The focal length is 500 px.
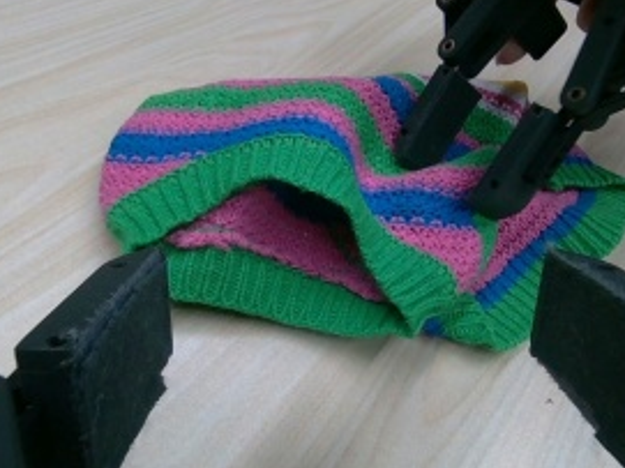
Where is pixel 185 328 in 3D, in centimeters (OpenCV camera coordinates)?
(-4.1, 3.1, 16.1)

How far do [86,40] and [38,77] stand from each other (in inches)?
1.54

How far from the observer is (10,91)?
220mm

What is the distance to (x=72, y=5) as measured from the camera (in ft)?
0.90

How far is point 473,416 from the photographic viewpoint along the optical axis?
0.16 meters

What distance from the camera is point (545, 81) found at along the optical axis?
1.038 ft

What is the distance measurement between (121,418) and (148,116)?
0.450 ft

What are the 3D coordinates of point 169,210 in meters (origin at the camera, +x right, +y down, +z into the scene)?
(-0.047, -0.008, 0.165)

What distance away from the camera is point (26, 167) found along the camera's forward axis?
0.632 feet

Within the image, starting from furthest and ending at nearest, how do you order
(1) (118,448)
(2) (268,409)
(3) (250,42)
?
(3) (250,42) → (2) (268,409) → (1) (118,448)

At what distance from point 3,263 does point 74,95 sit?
95 mm

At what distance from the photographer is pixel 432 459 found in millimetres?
147

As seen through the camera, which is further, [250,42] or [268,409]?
[250,42]

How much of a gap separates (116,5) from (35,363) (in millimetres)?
275

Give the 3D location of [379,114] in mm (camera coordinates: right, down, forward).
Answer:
(26, -47, 199)

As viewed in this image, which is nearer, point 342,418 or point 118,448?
point 118,448

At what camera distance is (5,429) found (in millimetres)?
55

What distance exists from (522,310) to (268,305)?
0.09 m

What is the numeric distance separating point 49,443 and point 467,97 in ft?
0.60

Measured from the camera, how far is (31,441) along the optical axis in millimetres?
64

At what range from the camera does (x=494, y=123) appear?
227 millimetres

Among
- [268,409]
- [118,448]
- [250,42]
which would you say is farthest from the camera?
[250,42]

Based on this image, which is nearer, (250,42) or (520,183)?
(520,183)
